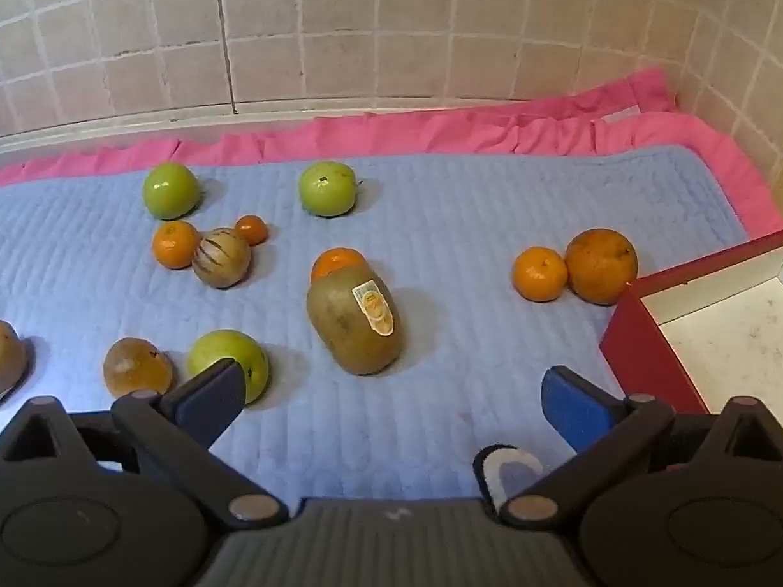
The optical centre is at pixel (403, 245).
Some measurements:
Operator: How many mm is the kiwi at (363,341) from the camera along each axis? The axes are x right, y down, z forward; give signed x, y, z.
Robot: [-21, 51, 276]
